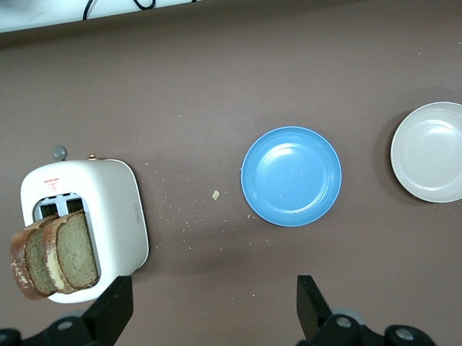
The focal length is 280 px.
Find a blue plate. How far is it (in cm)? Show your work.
Position in the image: (291, 174)
Endpoints: (241, 176), (341, 176)
Apparent size = 341 − 241 = 100 px
Actual size ≈ 19.8 cm
Distance from the camera = focal length × actual size ÷ apparent size = 280 × 19.8 ÷ 100 = 55.4 cm
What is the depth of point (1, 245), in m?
0.594
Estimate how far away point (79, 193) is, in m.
0.426
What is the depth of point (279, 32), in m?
0.569
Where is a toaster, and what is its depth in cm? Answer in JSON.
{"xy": [98, 187], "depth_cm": 43.2}
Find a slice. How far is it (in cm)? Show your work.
Position in the image: (69, 257)
Endpoints: (60, 217), (76, 291)
Apparent size = √((76 − 60)² + (291 − 217)²) = 76 px
Actual size ≈ 10.5 cm
Distance from the camera = focal length × actual size ÷ apparent size = 280 × 10.5 ÷ 76 = 38.7 cm
